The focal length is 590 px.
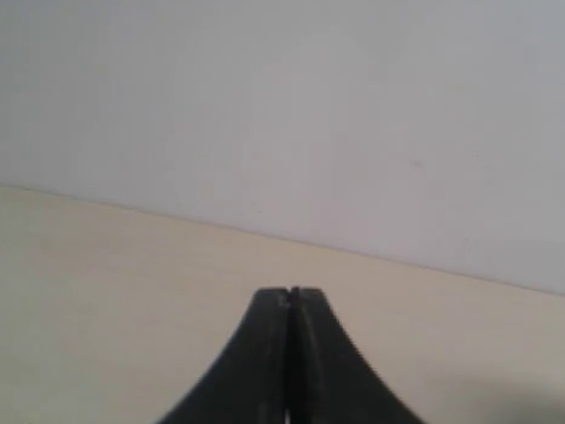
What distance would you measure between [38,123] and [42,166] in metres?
0.051

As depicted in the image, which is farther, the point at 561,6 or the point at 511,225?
the point at 511,225

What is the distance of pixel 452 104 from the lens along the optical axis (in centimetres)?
61.7

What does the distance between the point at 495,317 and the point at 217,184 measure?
1.104 feet

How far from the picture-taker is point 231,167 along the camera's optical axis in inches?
26.25

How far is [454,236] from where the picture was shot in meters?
0.693

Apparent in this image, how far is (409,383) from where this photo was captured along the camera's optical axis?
0.514 m

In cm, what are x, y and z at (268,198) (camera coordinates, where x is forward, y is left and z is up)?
(68.3, 1.6, 1.5)

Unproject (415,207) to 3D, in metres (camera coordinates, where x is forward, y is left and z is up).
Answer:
(0.678, -0.152, 0.006)

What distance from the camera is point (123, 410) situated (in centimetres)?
42.6

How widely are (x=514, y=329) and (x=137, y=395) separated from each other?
399mm

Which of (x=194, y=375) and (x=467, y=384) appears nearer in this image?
(x=194, y=375)

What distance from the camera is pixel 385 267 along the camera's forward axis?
706mm

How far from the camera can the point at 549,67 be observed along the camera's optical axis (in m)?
0.593

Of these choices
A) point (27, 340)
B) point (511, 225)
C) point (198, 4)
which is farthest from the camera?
point (511, 225)

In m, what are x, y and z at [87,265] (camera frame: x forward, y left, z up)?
(0.584, 0.188, -0.051)

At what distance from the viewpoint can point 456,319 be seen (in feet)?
2.065

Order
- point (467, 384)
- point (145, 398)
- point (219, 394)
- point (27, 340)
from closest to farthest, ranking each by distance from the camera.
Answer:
point (219, 394)
point (145, 398)
point (27, 340)
point (467, 384)

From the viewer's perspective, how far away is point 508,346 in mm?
603

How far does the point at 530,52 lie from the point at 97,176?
485 mm

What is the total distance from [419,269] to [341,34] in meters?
0.299

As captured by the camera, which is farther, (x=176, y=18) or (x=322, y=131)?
(x=322, y=131)

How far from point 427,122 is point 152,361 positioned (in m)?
0.365
